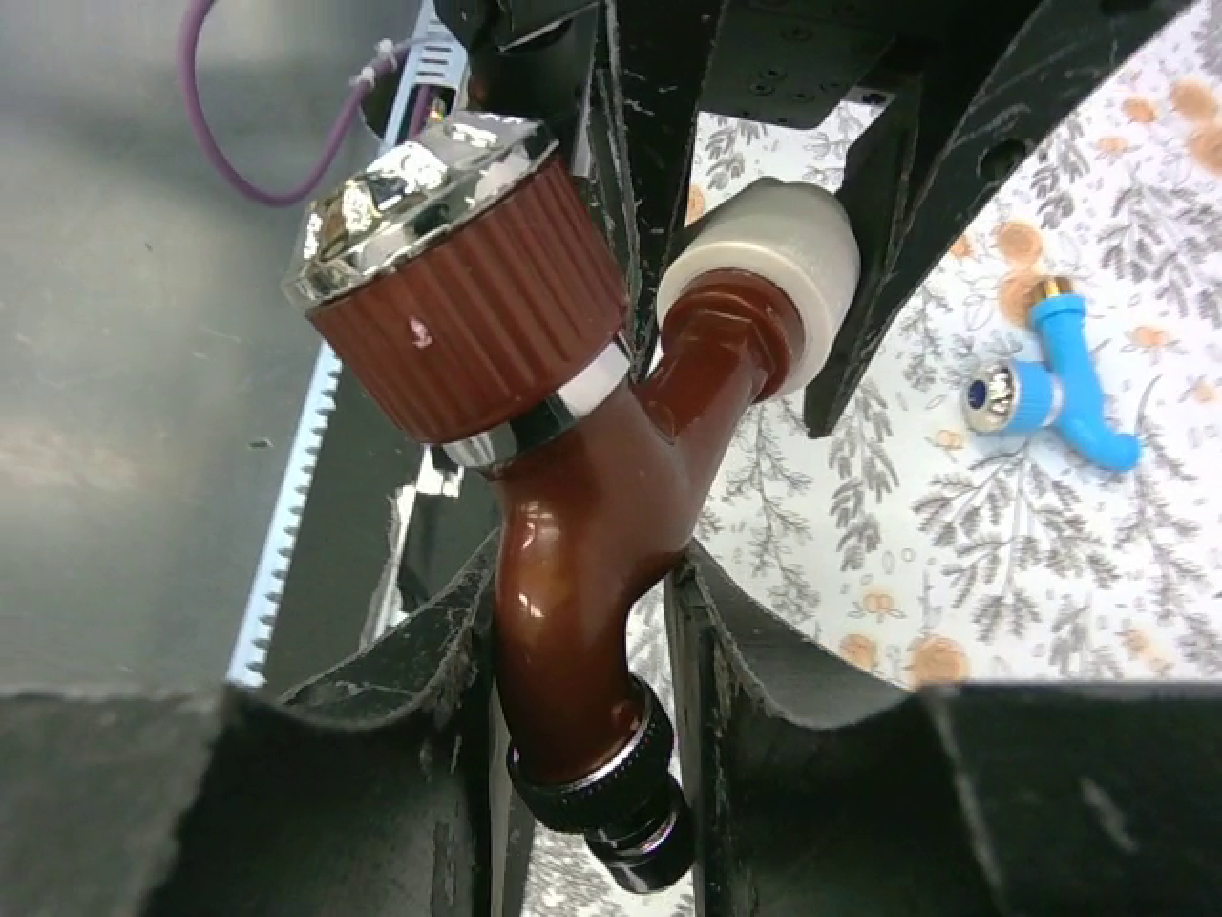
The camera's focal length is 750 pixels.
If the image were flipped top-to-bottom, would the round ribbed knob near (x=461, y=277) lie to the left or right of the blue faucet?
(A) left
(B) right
(A)
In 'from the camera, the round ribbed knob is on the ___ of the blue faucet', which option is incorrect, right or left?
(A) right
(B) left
(A)
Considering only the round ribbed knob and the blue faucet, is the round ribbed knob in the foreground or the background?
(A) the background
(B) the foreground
(B)
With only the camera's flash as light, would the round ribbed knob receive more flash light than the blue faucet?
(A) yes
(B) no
(A)
